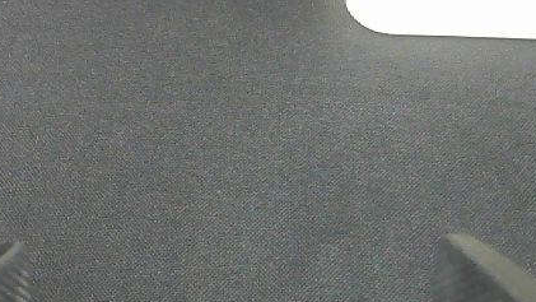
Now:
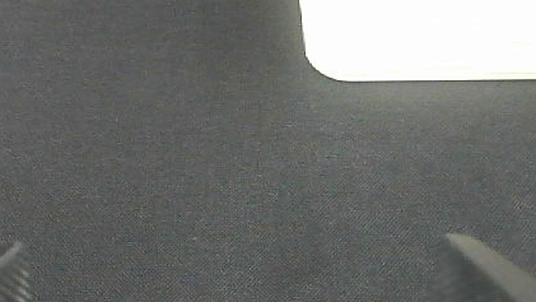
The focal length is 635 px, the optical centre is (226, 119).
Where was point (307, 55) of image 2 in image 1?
[346, 4]
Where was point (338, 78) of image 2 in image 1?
[378, 30]
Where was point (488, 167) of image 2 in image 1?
[532, 133]
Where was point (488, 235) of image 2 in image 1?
[526, 205]
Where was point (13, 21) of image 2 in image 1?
out of view
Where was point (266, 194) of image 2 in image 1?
[295, 150]
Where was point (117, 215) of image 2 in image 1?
[141, 164]
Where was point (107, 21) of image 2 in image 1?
out of view
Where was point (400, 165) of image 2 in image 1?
[438, 126]
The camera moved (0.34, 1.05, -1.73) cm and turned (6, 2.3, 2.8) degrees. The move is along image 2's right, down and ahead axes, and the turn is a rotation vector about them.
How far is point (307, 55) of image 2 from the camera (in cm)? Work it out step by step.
Match in image 1: (346, 4)
Lens distortion: small
Corrected for the turn = (346, 4) rotated by (-6, -2.3, -2.8) degrees = (314, 67)
Parallax in y = 67 - 55 = 12 px
Pixels from centre = 67 - 119 = -52 px
Depth = (focal length * move down - pixels from centre * move ahead) / parallax = (635 * 1.05 - (-52) * (-1.73)) / 12 = (666.75 - 89.96) / 12 = 576.79 / 12 = 48.1 cm
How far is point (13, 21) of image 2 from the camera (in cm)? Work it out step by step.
Match in image 1: out of view, so can't triangulate
Estimated depth ≈ 51.2 cm
